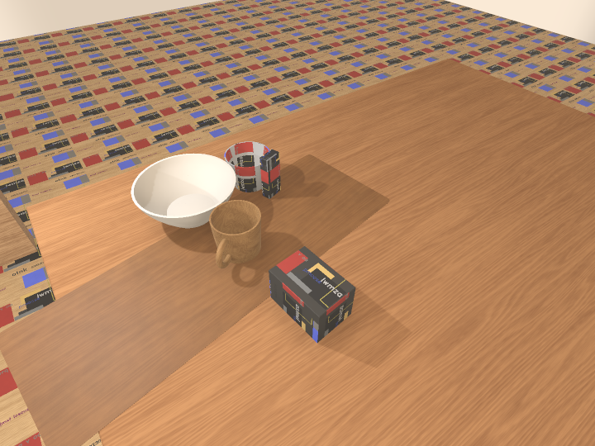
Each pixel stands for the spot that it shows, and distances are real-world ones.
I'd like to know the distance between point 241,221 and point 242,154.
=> 17.9 cm
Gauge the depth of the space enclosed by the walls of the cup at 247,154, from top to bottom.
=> 6.5 cm
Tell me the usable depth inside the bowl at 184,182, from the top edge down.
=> 6.2 cm
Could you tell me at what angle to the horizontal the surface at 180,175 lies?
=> 56°
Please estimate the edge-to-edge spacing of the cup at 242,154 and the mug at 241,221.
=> 9.3 cm
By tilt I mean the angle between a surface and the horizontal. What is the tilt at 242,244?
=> 87°
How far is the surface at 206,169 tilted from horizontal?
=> 58°
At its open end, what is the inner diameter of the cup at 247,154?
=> 8.3 cm
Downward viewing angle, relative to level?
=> 45°
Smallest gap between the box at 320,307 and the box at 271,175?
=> 19.0 cm
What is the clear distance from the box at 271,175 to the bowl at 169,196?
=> 4.8 cm
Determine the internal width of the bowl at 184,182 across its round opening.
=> 16.9 cm
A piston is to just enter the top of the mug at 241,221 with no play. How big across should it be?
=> 7.6 cm
